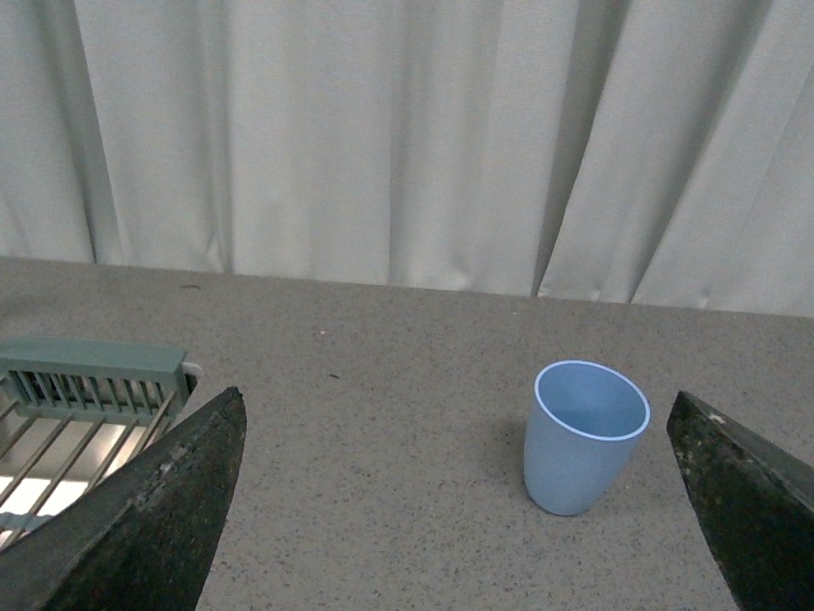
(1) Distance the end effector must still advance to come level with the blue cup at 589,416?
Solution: ~22.8 centimeters.
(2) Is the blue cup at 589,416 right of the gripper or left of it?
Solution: Right.
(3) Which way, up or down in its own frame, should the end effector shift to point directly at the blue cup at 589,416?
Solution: Down.
